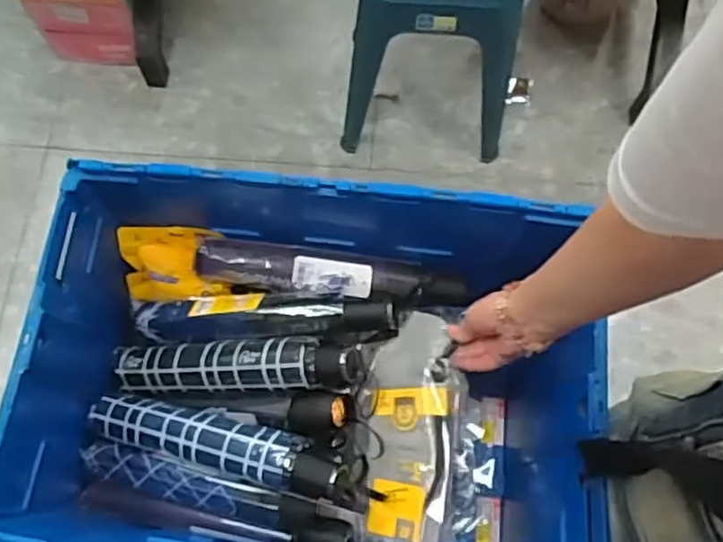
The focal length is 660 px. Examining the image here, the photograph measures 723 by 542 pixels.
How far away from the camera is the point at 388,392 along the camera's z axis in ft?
2.37

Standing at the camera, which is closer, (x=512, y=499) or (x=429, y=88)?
(x=512, y=499)

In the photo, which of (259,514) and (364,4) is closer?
(259,514)

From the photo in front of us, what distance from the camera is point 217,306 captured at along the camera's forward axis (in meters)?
0.78

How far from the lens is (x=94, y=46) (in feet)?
4.86

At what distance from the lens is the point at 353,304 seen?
29.00 inches

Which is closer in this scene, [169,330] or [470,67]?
[169,330]

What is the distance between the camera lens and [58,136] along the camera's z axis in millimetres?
1491

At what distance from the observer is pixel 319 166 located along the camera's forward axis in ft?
5.04

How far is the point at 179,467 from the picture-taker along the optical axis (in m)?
0.71

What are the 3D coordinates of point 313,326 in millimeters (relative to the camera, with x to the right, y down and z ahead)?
(-55, 63, 742)

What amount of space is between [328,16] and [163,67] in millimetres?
425

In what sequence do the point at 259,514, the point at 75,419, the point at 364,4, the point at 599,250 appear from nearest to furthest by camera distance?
the point at 599,250 → the point at 259,514 → the point at 75,419 → the point at 364,4

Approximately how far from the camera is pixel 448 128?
1.58m

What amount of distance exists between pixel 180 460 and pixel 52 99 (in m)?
1.13

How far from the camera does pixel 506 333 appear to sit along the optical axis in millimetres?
619

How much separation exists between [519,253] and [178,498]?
481 millimetres

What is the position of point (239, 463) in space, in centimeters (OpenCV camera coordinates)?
(-13.0, 20.3, 68.6)

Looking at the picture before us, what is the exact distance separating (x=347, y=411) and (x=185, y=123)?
1.04 meters

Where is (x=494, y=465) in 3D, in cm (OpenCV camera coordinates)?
(17.6, 25.7, 88.1)

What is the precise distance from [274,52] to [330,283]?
101.4 cm

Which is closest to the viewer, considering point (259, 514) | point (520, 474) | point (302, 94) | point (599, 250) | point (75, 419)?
point (599, 250)

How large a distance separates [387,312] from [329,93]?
99.2 centimetres
